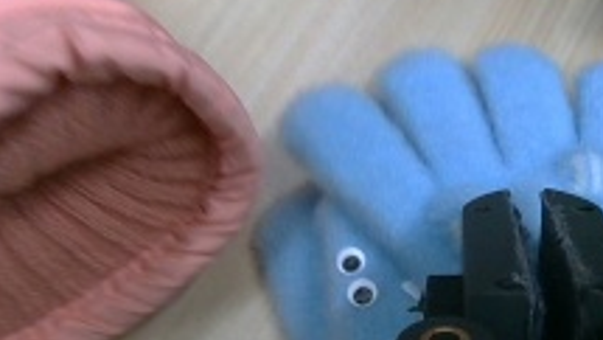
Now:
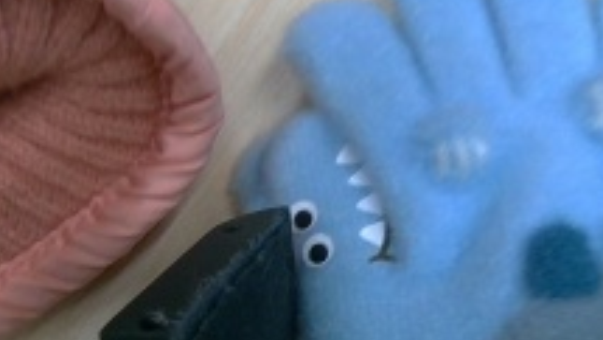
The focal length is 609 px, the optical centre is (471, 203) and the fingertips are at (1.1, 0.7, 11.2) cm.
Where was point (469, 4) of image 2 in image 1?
[459, 92]
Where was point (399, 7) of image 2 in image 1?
[391, 99]
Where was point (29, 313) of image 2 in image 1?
out of view
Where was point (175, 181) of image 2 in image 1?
[216, 240]
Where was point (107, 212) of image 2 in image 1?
[154, 264]
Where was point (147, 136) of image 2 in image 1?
[194, 200]
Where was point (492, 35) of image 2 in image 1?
[481, 117]
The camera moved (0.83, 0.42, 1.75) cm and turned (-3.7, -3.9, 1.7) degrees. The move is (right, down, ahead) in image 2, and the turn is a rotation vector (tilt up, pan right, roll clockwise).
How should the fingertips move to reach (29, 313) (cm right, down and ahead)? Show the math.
Same point in image 1: out of view, so can't triangulate
Estimated depth ≈ 9.5 cm
Right of the camera = (x - centre x) · depth / focal length = (29 - 471) · 9.5 / 609 = -6.9 cm
Down from the camera = (y - centre y) · depth / focal length = (313 - 203) · 9.5 / 609 = 1.7 cm
From the fingertips = (right, down, depth) - fingertips = (-6.9, 1.7, 9.5) - (1.1, 0.7, 11.2) = (-8.0, 1.0, -1.7) cm
Would closing now pinch that exact spot? no
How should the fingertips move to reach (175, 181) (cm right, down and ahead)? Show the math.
Same point in image 1: (216, 240)
Lens distortion: small
Corrected for the turn = (216, 240) rotated by (3.7, 3.9, -1.7) degrees = (265, 207)
Disparity in x = 265 - 175 = 90 px
Pixels from centre = 265 - 471 = -206 px
Depth = (focal length · move right - pixels from centre · move ahead) / disparity = (609 · 0.83 - (-206) · 1.75) / 90 = (505.47 - (-360.5)) / 90 = 865.97 / 90 = 9.6 cm
Right of the camera = (x - centre x) · depth / focal length = (175 - 471) · 9.6 / 609 = -4.7 cm
Down from the camera = (y - centre y) · depth / focal length = (181 - 203) · 9.6 / 609 = -0.3 cm
From the fingertips = (right, down, depth) - fingertips = (-4.7, -0.3, 9.6) - (1.1, 0.7, 11.2) = (-5.8, -1.0, -1.6) cm
Would closing now pinch that exact spot? no
